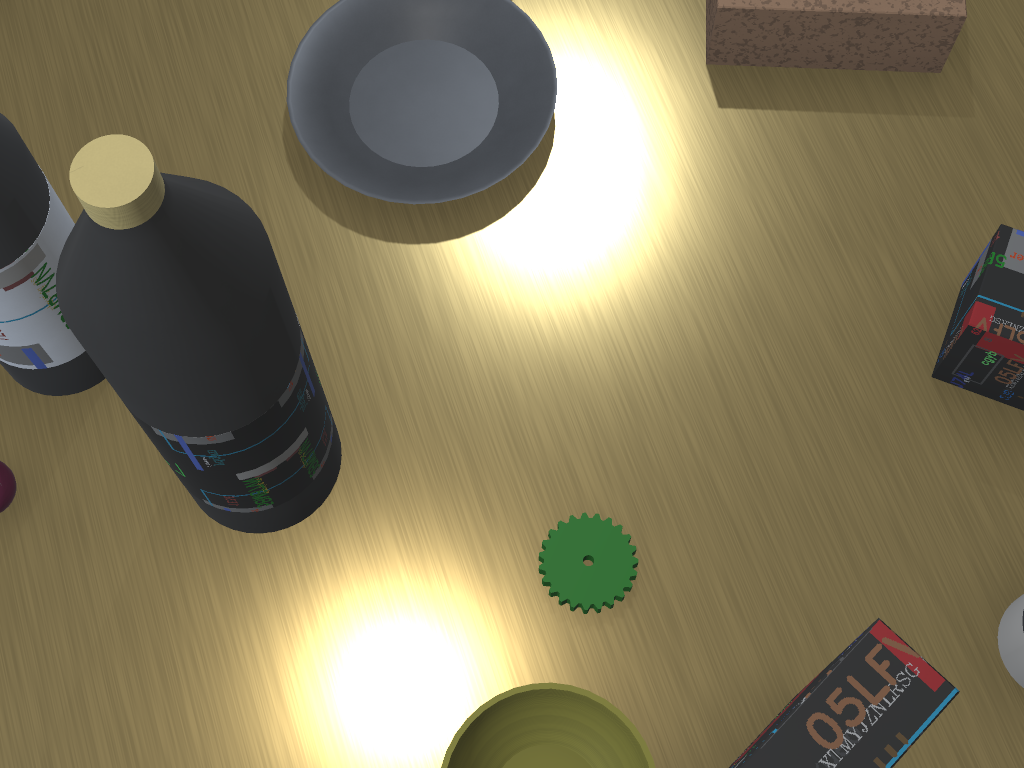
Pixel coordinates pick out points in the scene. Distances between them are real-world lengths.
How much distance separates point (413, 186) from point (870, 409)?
29.6cm

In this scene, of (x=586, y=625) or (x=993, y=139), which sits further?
(x=993, y=139)

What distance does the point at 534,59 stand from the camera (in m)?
0.86

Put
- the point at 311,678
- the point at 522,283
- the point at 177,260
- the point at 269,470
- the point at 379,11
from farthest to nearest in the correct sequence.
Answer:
the point at 379,11, the point at 522,283, the point at 311,678, the point at 269,470, the point at 177,260

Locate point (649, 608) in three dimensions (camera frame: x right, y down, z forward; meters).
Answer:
(0.074, 0.120, 0.750)

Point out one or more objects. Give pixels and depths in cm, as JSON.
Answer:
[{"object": "bottle", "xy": [197, 336], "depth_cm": 54.7}]

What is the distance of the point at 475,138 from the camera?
856 mm

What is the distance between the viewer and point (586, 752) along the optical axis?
0.72m

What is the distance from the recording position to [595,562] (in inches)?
29.53

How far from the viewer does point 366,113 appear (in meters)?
0.86

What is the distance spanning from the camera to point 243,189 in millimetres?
849

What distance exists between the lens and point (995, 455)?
0.78 m

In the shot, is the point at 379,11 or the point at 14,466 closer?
the point at 14,466

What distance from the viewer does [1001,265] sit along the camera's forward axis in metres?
0.74

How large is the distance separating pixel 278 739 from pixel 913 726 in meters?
0.34

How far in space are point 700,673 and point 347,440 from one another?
232 mm

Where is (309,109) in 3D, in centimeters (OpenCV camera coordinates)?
(-12.3, -16.7, 85.0)

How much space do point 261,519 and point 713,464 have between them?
25.0cm
